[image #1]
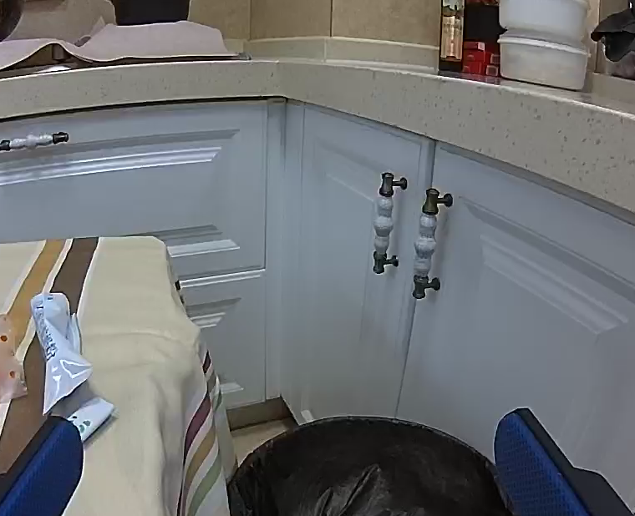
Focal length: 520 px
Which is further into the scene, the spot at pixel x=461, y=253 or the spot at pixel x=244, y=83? The spot at pixel x=244, y=83.
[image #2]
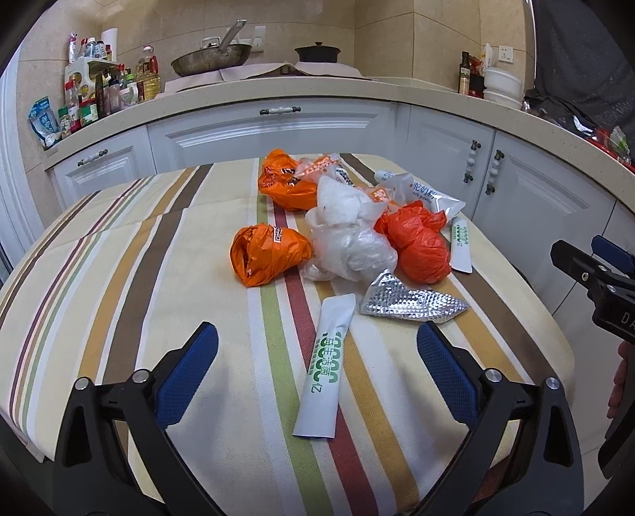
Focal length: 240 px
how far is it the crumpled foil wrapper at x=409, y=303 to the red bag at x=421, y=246 4.2 cm.
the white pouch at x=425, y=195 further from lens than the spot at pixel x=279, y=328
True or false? True.
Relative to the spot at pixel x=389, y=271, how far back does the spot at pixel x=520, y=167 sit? 23.5 cm.
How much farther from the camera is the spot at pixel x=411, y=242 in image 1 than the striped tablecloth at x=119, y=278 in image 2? 38.7 cm.
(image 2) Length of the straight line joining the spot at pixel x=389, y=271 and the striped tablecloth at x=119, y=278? 24.1 cm.
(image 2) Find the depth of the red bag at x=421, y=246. 16.2 cm.
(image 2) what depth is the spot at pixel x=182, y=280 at 18.3 cm.
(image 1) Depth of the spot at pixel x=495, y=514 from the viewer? 42.7 cm.
